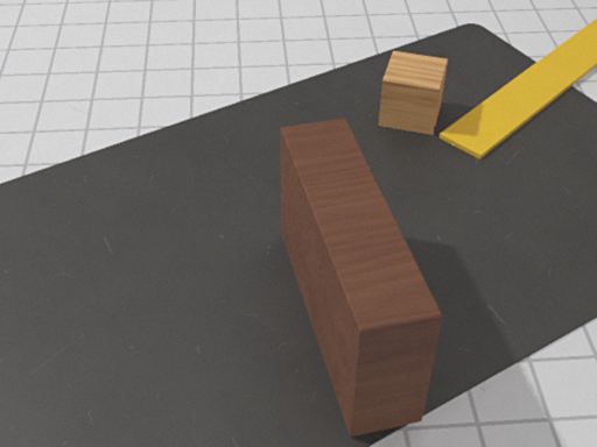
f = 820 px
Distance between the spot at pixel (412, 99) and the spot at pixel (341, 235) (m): 0.196
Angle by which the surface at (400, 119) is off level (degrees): 90
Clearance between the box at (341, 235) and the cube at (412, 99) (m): 0.102
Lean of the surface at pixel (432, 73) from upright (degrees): 90
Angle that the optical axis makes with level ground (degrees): 44
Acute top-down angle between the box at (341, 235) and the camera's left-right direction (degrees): 76
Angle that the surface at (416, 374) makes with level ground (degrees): 90
